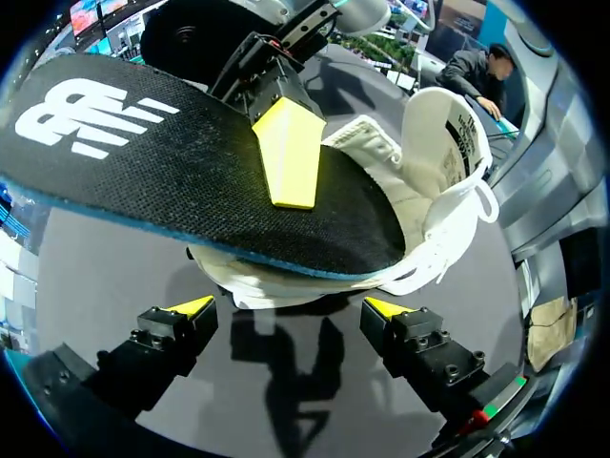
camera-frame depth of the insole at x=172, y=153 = 4.9 cm
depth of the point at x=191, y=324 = 6.8 cm
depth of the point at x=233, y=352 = 15.1 cm
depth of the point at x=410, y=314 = 7.5 cm
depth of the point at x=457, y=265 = 19.2 cm
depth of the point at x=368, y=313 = 10.2 cm
